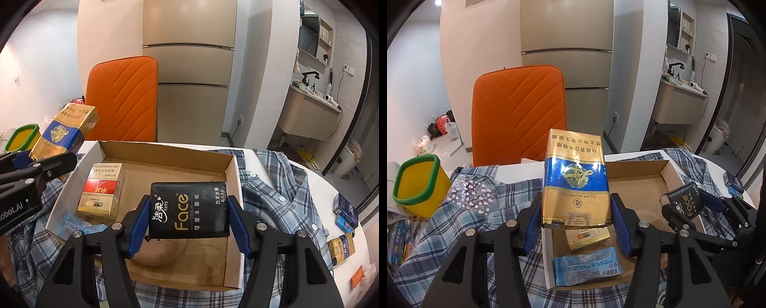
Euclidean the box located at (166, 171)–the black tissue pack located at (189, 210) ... 14 centimetres.
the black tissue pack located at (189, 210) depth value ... 10 centimetres.
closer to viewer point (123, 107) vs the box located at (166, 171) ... The box located at (166, 171).
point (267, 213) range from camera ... 16 centimetres.
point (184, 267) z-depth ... 13 centimetres.
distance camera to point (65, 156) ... 9 centimetres.
